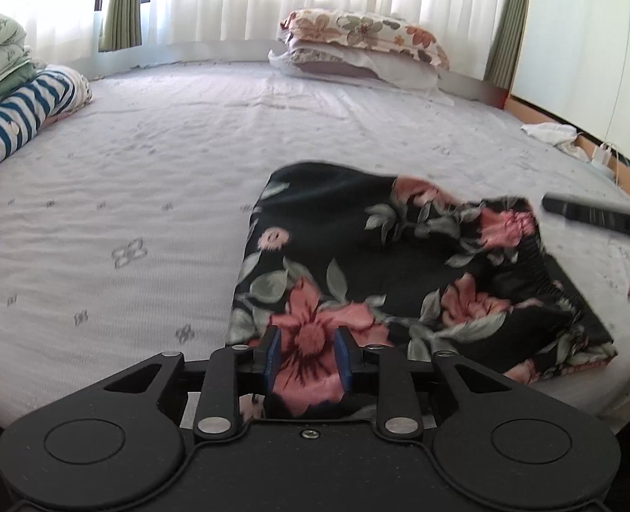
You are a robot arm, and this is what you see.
Input: From this vantage point, how far off is the bed located at column 119, row 200? [mm] A rough figure will do.
Output: ~302 millimeters.
Input: What's the distance from my viewpoint to the pants located at column 397, row 264? [mm] A rough figure will do.
Output: ~251 millimeters.
Input: How far is the point at column 225, row 321 from me, looking through this camera? [mm] A rough figure will do.
Output: ~202 millimeters.
